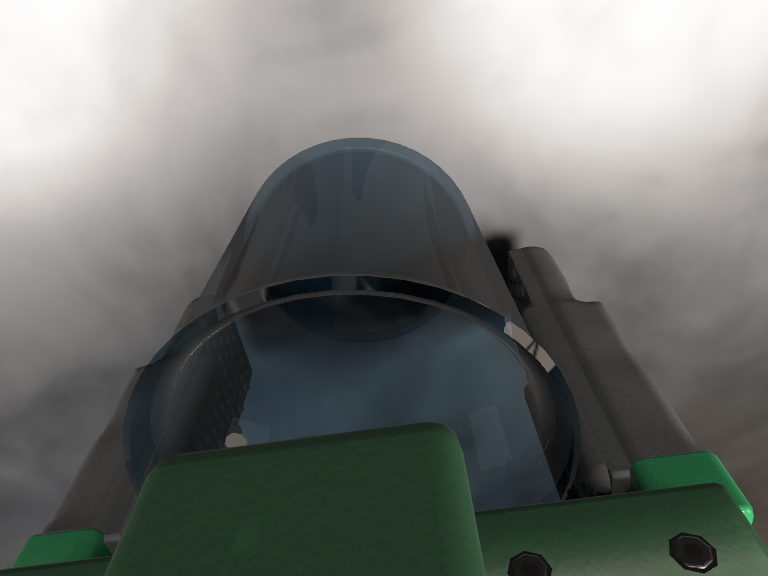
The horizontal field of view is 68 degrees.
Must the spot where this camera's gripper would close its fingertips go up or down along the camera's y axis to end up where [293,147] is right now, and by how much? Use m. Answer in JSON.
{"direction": "up", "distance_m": 0.043}

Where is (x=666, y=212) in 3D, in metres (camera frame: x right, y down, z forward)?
(0.078, -0.021, 0.156)

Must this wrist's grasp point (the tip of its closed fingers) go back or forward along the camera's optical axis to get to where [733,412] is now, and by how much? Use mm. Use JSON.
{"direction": "forward", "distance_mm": 37}

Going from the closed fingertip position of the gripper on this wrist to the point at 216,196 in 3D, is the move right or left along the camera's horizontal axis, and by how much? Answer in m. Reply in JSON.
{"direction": "left", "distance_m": 0.042}

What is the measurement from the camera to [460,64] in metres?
0.136

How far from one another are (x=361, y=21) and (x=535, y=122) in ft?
0.162

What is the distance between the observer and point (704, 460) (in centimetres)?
8.1

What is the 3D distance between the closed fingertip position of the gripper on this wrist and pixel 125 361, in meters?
0.082

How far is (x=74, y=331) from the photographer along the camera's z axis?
0.172m

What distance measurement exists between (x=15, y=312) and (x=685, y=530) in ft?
0.586

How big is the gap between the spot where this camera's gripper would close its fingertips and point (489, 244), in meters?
0.038

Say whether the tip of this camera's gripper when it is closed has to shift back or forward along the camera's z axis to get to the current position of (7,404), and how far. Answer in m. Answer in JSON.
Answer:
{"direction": "forward", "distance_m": 0.028}

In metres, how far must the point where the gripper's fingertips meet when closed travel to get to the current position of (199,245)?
0.052

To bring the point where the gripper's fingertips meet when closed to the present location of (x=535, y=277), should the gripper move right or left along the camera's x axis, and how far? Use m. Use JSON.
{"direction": "right", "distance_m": 0.039}

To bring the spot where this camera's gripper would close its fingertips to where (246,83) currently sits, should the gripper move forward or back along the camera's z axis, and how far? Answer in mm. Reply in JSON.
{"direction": "back", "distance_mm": 21}

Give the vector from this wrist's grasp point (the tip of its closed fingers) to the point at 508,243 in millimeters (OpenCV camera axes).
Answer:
(38, -20, 2)

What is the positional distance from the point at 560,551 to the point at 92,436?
7.01 inches

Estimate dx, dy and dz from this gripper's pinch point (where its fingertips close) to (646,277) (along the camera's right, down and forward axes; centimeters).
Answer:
(8.0, -1.0, 0.9)

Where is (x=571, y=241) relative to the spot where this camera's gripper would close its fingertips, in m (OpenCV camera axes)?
(0.056, -0.020, 0.002)

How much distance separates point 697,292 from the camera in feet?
0.557
